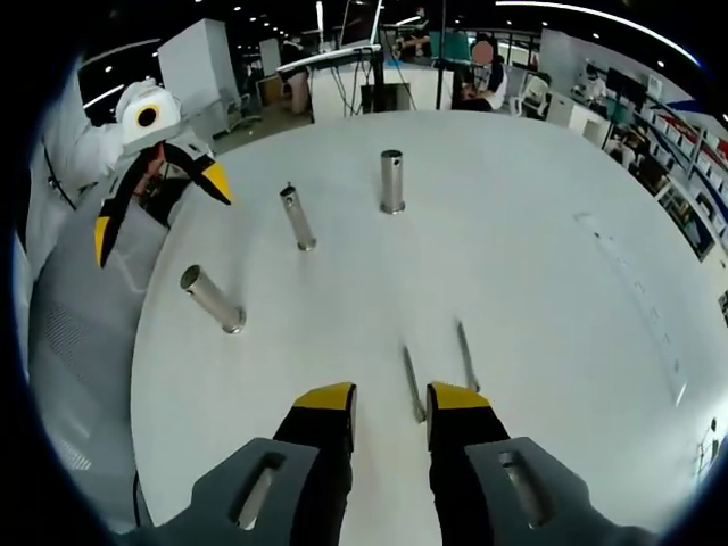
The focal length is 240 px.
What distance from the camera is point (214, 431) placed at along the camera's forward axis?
118mm

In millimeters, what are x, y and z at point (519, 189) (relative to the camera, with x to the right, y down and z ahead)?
(187, -119, 271)

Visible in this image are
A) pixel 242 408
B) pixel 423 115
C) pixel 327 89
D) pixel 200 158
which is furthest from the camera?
pixel 327 89

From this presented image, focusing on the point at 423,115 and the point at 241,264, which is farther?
the point at 423,115

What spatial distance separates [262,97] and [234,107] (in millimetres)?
644

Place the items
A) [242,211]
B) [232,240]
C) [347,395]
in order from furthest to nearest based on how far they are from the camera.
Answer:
[242,211] → [232,240] → [347,395]

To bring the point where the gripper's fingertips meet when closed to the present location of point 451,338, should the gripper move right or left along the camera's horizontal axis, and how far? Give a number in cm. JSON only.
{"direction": "right", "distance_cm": 4.6}

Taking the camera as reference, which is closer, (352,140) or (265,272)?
(265,272)

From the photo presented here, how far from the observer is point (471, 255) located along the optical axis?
20.5 centimetres

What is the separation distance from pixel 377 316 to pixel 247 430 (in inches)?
5.03

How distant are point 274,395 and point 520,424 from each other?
167 mm

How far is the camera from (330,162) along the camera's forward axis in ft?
1.055

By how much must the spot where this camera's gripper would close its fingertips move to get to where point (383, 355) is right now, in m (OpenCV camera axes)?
(-0.002, -0.010, 0.031)

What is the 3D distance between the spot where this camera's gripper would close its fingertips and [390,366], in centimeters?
2.6

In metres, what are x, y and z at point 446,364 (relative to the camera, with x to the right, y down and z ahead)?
(0.044, 0.058, 0.150)

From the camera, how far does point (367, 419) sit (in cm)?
13.1

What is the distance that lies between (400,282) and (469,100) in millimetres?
2273

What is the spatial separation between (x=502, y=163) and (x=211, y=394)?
458mm

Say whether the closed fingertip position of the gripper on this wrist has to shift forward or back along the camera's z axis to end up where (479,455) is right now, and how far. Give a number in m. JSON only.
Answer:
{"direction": "back", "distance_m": 0.074}

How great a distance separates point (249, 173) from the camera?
0.332 meters

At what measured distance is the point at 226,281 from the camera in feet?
0.655

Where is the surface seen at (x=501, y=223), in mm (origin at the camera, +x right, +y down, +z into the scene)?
(128, -58, 230)

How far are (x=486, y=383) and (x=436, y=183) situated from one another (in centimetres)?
23.0

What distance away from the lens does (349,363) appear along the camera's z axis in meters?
0.153

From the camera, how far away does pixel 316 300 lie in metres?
0.184

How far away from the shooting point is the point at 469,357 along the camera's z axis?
150 mm

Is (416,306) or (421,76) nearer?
(416,306)
